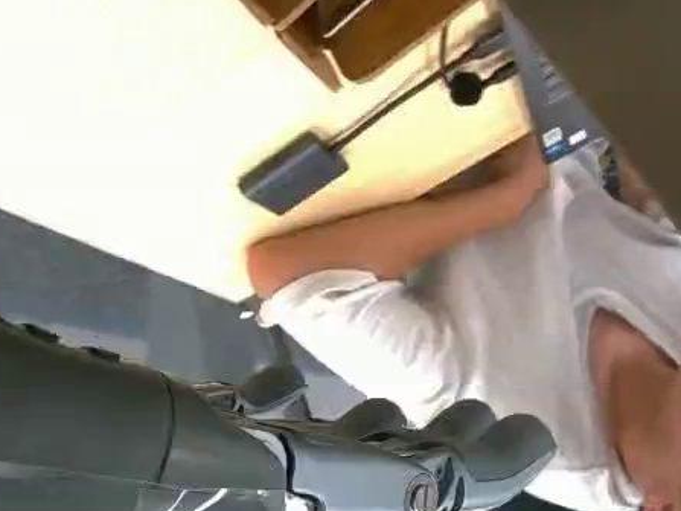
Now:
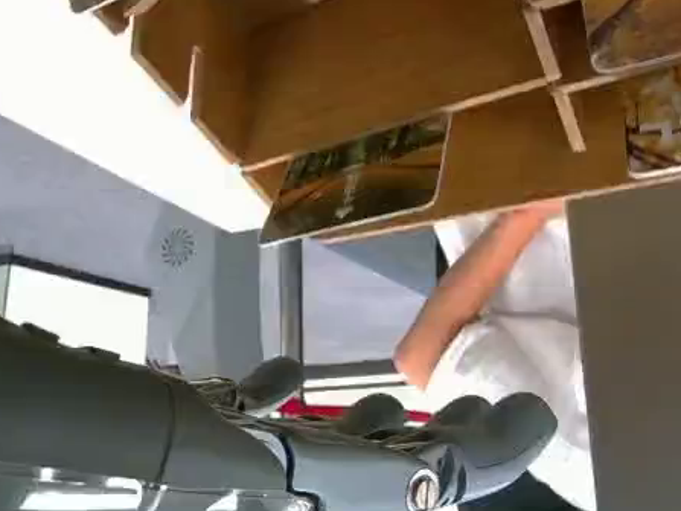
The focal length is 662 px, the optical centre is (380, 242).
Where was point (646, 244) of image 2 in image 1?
[642, 60]
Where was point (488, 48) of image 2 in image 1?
out of view
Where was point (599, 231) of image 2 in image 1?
[595, 69]
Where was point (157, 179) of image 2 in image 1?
[158, 246]
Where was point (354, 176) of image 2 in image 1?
out of view
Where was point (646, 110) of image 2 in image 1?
out of view
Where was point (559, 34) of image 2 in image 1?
out of view
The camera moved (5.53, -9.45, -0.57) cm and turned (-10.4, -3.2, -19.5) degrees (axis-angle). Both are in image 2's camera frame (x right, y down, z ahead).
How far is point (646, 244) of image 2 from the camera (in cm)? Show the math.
Same point in image 1: (642, 60)
Lens distortion: small
Without the rotation = (642, 60) rotated by (10.4, 3.2, 19.5) degrees = (773, 34)
Disparity in y = 34 - 244 = -210 px
Pixels from centre = 34 - 242 = -208 px
Depth = (focal length × move down - pixels from centre × move ahead) / disparity = (662 × (-9.45) - (-208) × (-0.57)) / (-210) = (-6255.9 - 118.56) / (-210) = -6374.46 / (-210) = 30.4 cm
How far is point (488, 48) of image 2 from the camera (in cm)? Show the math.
Same point in image 1: out of view, so can't triangulate
Depth ≈ 17.8 cm
